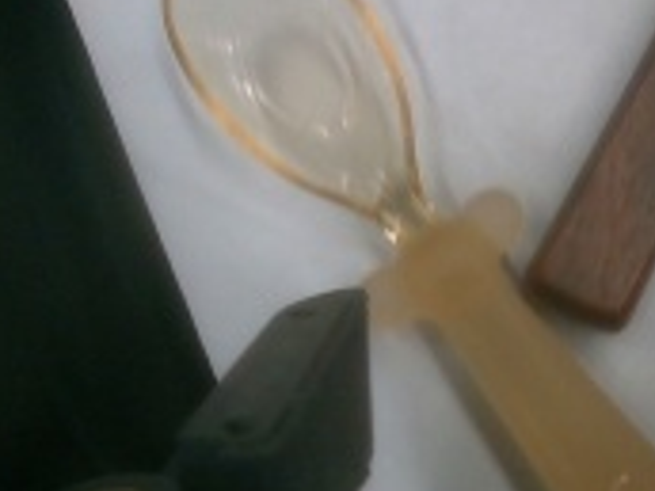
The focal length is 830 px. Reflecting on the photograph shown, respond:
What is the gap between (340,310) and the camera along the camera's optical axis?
91 millimetres

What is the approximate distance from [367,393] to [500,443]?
36 mm

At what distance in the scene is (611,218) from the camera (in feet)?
0.374

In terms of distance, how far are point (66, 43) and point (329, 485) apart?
91mm

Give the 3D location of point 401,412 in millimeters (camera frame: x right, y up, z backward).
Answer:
(11, -25, -125)

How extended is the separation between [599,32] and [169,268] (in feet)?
0.254

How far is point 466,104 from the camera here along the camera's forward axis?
0.131m

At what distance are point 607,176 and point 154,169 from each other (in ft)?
0.228

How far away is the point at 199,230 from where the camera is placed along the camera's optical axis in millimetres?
135

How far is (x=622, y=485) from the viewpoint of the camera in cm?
10.9

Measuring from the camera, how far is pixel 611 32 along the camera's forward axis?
13.0 centimetres

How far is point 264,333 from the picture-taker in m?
0.089

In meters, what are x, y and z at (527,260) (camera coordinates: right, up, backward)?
(0.031, -0.002, -0.125)

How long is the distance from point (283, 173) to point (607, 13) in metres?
0.058

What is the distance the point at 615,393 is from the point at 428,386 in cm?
2.9

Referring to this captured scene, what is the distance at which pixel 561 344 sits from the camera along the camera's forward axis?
0.117 m

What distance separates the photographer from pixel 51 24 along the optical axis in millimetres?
146

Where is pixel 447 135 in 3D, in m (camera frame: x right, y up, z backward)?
(0.019, 0.017, -0.131)
